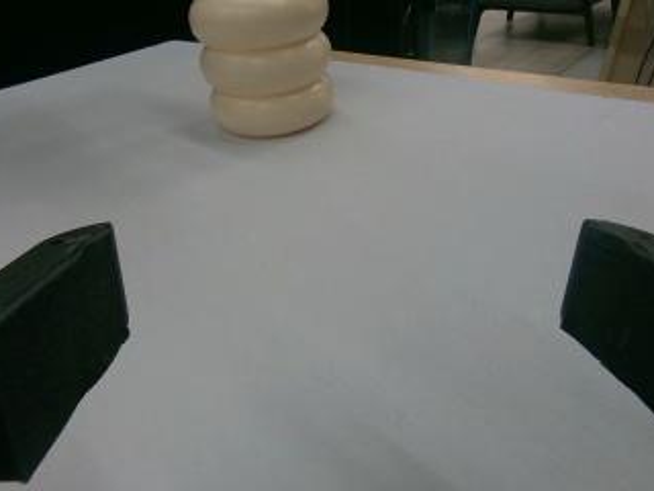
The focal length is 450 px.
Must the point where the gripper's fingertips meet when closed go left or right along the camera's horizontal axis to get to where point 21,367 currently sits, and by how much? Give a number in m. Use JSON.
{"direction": "left", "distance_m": 0.048}

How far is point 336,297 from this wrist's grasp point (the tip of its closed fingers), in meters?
0.088

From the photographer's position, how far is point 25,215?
0.920ft

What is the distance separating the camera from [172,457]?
0.144m

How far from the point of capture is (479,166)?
283 millimetres

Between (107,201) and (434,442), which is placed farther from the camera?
(107,201)

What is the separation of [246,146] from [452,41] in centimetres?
181.7

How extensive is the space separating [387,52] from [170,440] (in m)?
1.631

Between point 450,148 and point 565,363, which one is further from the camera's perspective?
point 450,148

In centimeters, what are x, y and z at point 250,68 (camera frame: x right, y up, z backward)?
(-5.4, 12.5, -31.2)

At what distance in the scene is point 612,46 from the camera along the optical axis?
1322 mm

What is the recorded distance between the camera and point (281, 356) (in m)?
0.175

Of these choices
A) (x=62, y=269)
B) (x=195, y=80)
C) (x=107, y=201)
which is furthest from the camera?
(x=195, y=80)

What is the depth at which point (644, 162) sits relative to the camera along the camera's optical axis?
0.269 meters

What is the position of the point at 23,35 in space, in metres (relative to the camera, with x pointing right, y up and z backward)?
(-0.472, 0.326, -0.669)

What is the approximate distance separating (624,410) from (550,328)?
0.123 ft

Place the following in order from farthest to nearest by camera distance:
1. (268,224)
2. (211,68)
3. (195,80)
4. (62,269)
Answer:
(195,80) → (211,68) → (268,224) → (62,269)

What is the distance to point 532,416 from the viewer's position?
0.480 ft

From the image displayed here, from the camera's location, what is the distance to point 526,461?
135 millimetres

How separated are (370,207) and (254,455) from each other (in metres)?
0.152

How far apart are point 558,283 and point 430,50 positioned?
5.398 ft

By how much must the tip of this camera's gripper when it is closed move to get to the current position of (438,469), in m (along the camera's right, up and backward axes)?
(0.029, -0.061, -0.022)

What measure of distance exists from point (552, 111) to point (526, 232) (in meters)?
0.168

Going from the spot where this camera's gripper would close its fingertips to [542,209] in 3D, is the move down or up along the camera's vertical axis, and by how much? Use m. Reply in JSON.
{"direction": "up", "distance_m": 0.025}

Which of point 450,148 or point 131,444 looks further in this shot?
point 450,148

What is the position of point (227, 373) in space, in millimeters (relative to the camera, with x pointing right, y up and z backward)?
(-38, -49, -170)

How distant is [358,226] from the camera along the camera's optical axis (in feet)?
0.796
